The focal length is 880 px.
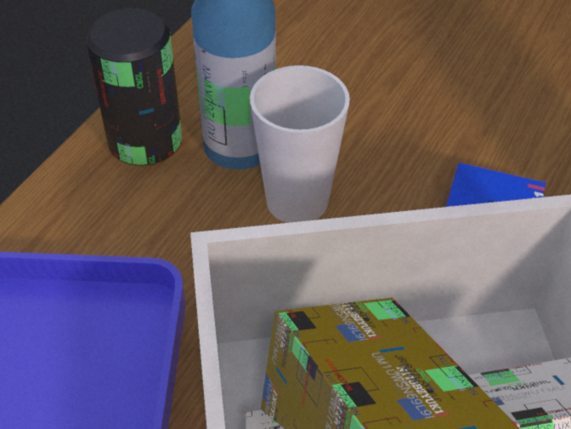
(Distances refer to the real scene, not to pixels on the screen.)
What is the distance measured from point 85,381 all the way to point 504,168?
39.4 cm

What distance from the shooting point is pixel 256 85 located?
659mm

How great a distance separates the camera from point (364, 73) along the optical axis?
844 millimetres

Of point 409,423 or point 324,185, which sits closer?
point 409,423

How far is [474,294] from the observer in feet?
2.097

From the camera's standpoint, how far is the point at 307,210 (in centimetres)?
70.6

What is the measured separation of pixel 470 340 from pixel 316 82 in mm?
226

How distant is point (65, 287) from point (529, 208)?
0.348m

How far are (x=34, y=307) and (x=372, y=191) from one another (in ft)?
0.953

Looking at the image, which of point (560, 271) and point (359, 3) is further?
point (359, 3)

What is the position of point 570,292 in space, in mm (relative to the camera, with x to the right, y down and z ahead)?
(193, 53, 595)

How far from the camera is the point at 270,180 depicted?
68.7cm

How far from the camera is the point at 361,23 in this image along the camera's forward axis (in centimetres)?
89.5

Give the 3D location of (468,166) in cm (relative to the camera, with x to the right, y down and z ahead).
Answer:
(15.1, -4.0, 72.3)

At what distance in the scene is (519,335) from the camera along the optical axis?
64.8cm

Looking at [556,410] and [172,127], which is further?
[172,127]

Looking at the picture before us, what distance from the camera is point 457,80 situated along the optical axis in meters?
0.839
